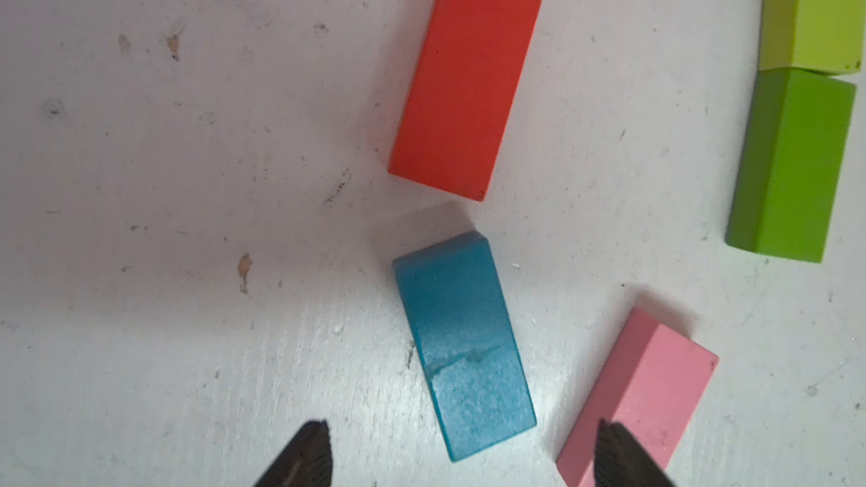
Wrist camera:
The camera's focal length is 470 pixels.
Question: Checking: how far is the blue block seen at (444, 276) from the pink block seen at (654, 376)? Report lengths in m. A rough figure will do.
Answer: 0.08

Question: How far is the pink block seen at (654, 376) from where the picture was taken? Report lengths in m. A rough figure will do.
Answer: 0.16

Question: Before the grasp: does the blue block seen at (444, 276) fit within a 0.05 metres grip aperture? True or false?
Answer: True

Question: Estimate depth: the green block seen at (800, 104). Report lengths in m. A rough figure will do.
Answer: 0.16

